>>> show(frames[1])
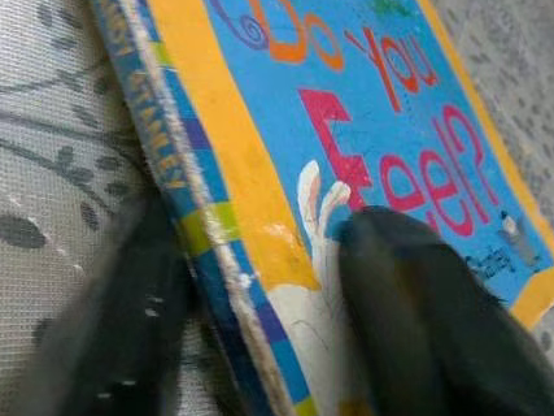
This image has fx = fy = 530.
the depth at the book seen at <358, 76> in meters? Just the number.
0.146

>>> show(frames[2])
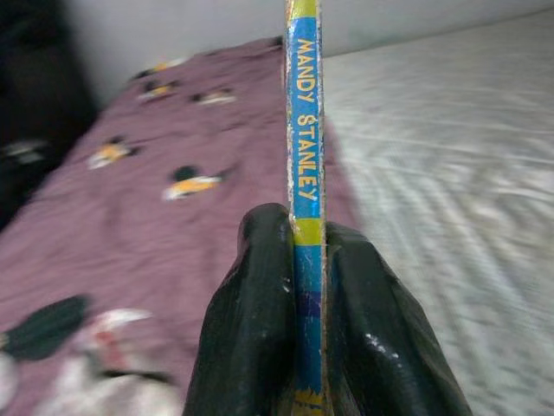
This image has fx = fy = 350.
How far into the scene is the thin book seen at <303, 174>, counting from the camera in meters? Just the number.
0.084

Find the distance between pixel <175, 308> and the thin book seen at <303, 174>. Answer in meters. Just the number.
0.347

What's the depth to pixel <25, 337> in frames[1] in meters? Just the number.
0.074

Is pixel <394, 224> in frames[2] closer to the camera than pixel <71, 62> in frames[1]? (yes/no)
no

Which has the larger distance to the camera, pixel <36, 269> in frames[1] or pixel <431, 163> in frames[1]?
pixel <431, 163> in frames[1]

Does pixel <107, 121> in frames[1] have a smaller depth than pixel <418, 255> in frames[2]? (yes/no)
yes

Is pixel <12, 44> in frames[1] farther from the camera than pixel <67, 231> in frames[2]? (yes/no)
no

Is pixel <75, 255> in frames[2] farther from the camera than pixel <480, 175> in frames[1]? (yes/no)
yes

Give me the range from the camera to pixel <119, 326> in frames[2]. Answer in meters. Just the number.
0.279

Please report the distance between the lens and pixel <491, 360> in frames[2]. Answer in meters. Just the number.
0.299

